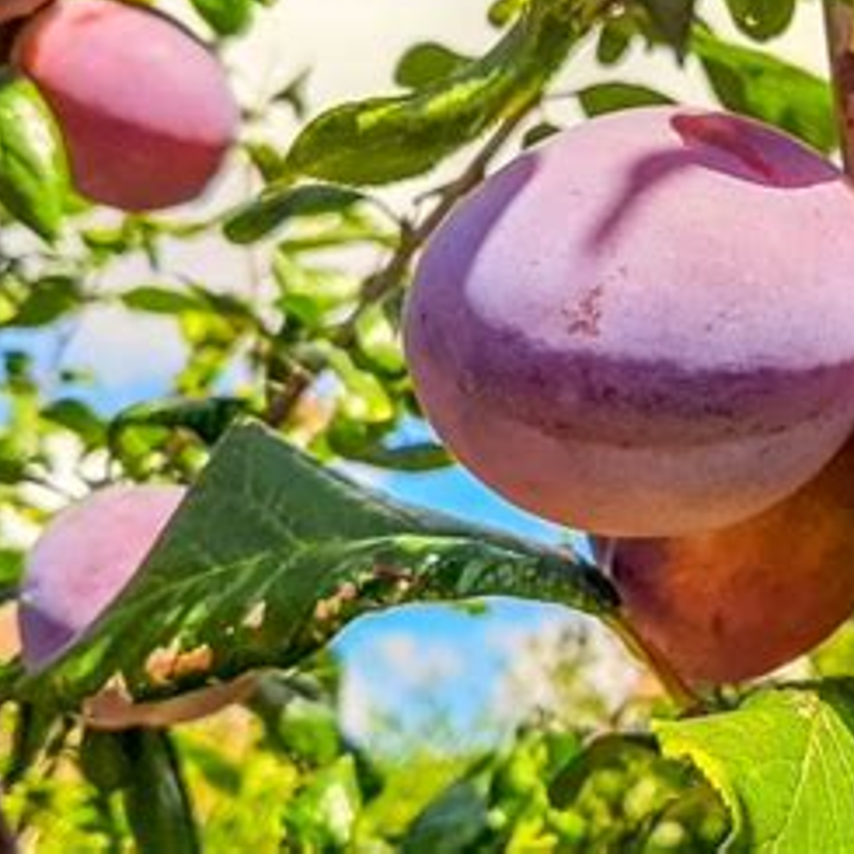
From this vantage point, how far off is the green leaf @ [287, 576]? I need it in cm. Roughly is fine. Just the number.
36
